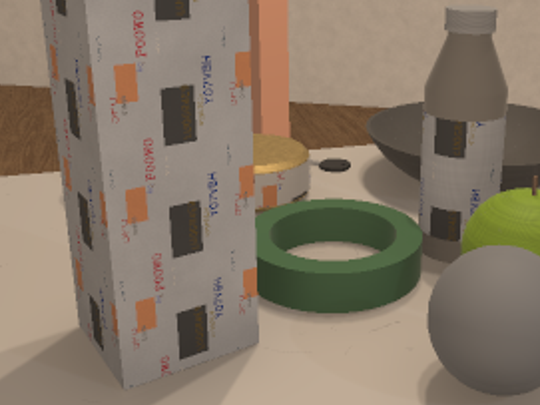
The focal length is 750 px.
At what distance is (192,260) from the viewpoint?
350mm

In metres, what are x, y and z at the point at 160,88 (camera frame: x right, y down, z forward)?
(-0.045, -0.047, 0.316)

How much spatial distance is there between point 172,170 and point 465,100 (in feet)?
0.596

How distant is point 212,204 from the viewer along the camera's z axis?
0.346 m

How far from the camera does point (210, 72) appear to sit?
1.064 feet

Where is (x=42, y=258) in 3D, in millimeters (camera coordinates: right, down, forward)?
(-137, 33, 487)

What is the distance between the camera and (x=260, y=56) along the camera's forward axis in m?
1.721

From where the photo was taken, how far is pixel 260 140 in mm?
585

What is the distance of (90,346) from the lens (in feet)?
1.286

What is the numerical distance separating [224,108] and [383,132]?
1.009ft

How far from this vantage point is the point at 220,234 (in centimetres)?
35.3

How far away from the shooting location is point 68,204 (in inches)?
14.83
